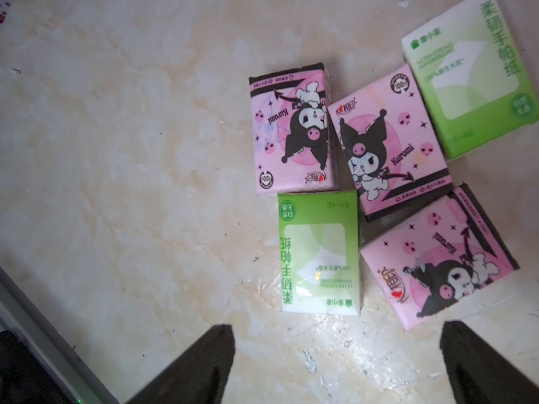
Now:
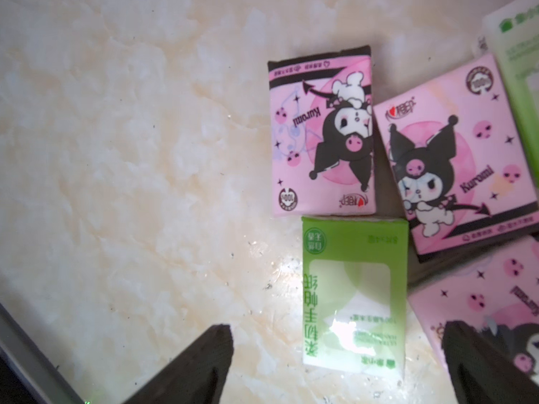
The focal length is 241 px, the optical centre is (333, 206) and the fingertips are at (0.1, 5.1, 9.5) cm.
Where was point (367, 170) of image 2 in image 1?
[324, 153]
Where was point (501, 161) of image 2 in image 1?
[419, 140]
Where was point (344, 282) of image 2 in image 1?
[311, 240]
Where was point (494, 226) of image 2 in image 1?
[417, 189]
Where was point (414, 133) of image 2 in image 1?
[357, 124]
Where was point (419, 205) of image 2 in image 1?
[363, 177]
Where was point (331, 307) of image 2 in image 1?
[302, 262]
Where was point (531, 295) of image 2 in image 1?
[447, 238]
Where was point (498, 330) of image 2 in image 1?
[426, 267]
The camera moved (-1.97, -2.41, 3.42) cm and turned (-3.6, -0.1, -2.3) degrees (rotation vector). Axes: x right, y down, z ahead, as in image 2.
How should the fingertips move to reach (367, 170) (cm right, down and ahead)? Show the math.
Same point in image 1: (324, 153)
Lens distortion: small
Without the rotation = (324, 153) rotated by (3.6, 0.1, 2.3) degrees = (327, 137)
Disparity in x = 327 − 367 = -40 px
Pixels from centre = 327 − 333 = -6 px
Depth = (focal length × move right − pixels from centre × move ahead) ÷ disparity = (241 × (-1.97) − (-6) × 3.42) ÷ (-40) = (-474.77 − (-20.52)) ÷ (-40) = -454.25 ÷ (-40) = 11.4 cm
Right of the camera = (x − centre x) × depth ÷ focal length = (367 − 333) × 11.4 ÷ 241 = 1.6 cm
Down from the camera = (y − centre y) × depth ÷ focal length = (170 − 206) × 11.4 ÷ 241 = -1.7 cm
From the fingertips = (right, down, depth) − fingertips = (1.6, -1.7, 11.4) − (0.1, 5.1, 9.5) = (1.5, -6.8, 1.9) cm
Would closing now pinch that exact spot? no
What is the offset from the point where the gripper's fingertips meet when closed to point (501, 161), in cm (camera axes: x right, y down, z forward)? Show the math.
Same point in image 1: (419, 140)
Lens distortion: small
Without the rotation = (419, 140) rotated by (3.6, 0.1, 2.3) degrees = (424, 127)
Disparity in x = 424 − 501 = -77 px
Pixels from centre = 424 − 333 = 91 px
Depth = (focal length × move right − pixels from centre × move ahead) ÷ disparity = (241 × (-1.97) − 91 × 3.42) ÷ (-77) = (-474.77 − 311.22) ÷ (-77) = -785.99 ÷ (-77) = 10.2 cm
Right of the camera = (x − centre x) × depth ÷ focal length = (501 − 333) × 10.2 ÷ 241 = 7.1 cm
Down from the camera = (y − centre y) × depth ÷ focal length = (161 − 206) × 10.2 ÷ 241 = -1.9 cm
From the fingertips = (right, down, depth) − fingertips = (7.1, -1.9, 10.2) − (0.1, 5.1, 9.5) = (7.0, -7.0, 0.7) cm
Would closing now pinch that exact spot? no
